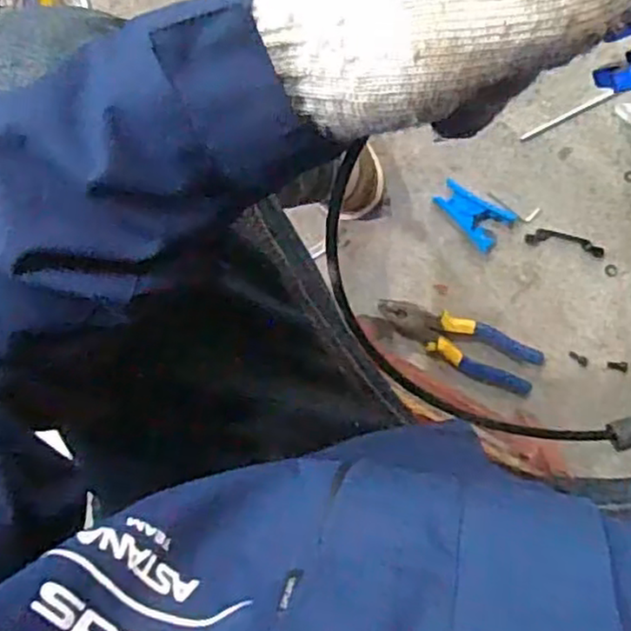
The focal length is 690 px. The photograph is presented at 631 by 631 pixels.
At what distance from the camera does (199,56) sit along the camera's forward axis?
19.5cm

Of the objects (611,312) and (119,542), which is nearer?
(119,542)

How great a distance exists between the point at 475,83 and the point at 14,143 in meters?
0.16

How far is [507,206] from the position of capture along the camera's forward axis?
30.66 inches

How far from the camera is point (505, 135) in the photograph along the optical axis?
2.515 ft

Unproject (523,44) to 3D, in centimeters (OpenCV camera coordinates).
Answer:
(5.8, -7.5, 18.2)

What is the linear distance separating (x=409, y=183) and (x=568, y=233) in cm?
18.8

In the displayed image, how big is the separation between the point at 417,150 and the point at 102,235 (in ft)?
1.96

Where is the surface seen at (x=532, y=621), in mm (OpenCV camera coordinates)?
(68, 92, 236)

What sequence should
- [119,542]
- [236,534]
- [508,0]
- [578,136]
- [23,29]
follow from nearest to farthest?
[508,0] → [119,542] → [236,534] → [23,29] → [578,136]

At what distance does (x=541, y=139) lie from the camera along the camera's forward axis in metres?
0.76

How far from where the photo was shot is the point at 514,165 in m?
0.78

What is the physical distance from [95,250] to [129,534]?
0.314 feet

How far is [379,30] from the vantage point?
0.603ft

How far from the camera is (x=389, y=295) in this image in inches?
32.77

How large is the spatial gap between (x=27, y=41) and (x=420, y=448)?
268 mm

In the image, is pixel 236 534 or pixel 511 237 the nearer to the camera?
pixel 236 534

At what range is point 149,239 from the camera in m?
0.25

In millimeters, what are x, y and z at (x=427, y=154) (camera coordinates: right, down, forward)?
(130, -188, 779)

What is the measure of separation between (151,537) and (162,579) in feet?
0.04

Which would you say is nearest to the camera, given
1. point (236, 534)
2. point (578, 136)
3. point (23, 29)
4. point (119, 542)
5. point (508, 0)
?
point (508, 0)

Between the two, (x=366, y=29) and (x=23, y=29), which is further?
(x=23, y=29)

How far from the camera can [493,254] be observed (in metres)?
0.79
